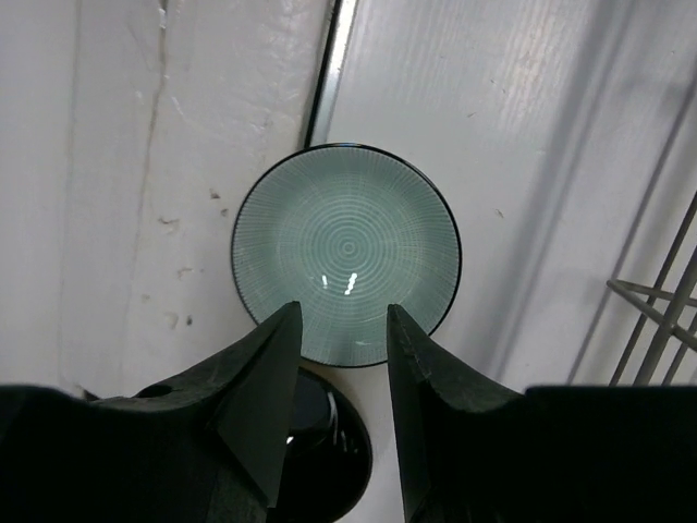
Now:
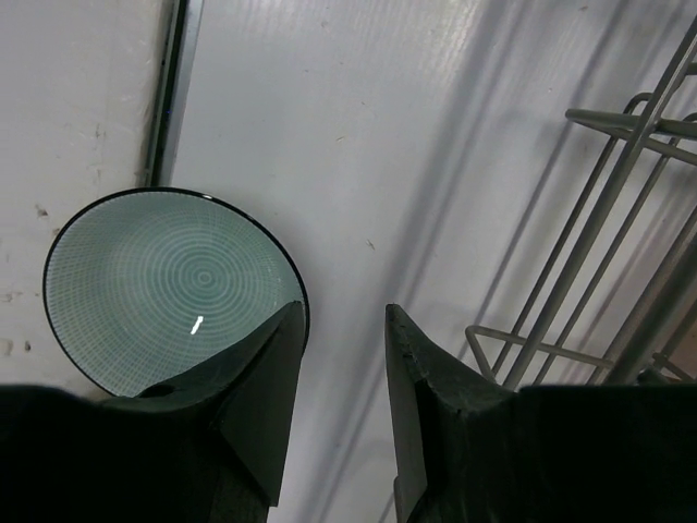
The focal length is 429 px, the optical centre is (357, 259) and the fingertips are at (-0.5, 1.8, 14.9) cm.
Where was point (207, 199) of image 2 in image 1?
[362, 148]
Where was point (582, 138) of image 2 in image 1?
out of view
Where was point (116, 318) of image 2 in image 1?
[276, 280]
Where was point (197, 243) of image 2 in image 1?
[344, 214]
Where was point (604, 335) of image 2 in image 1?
out of view
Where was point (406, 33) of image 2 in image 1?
[532, 16]
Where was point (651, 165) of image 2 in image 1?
out of view
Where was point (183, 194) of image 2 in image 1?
[340, 147]
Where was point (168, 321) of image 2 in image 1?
[316, 288]
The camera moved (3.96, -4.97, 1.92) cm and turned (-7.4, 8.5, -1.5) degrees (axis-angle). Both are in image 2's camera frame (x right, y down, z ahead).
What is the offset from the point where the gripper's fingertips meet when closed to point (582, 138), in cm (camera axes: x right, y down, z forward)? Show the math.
Match in image 1: out of view, so can't triangulate
Depth ≈ 21.4 cm
Right of the camera ≈ 11.4 cm
Down from the camera ≈ -6.1 cm
From the fingertips = (right, down, depth) - fingertips = (11.4, -6.1, 21.4) - (-0.5, 1.8, 14.9) = (11.9, -7.9, 6.5) cm
Between the fingers? no
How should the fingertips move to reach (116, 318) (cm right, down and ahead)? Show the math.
Match in image 1: (276, 280)
Lens distortion: small
Without the rotation = (276, 280) rotated by (7.4, -8.5, 1.5) degrees = (208, 221)
Parallax in y = 221 - 318 = -97 px
Pixels from centre = 221 - 259 = -38 px
Depth = (focal length * move down - pixels from centre * move ahead) / parallax = (429 * (-4.97) - (-38) * 1.92) / (-97) = (-2132.13 - (-72.96)) / (-97) = -2059.17 / (-97) = 21.2 cm
Right of the camera = (x - centre x) * depth / focal length = (116 - 357) * 21.2 / 429 = -11.9 cm
Down from the camera = (y - centre y) * depth / focal length = (318 - 259) * 21.2 / 429 = 2.9 cm
From the fingertips = (right, down, depth) - fingertips = (-11.9, 2.9, 21.2) - (-0.5, 1.8, 14.9) = (-11.4, 1.1, 6.3) cm
Between the fingers? no
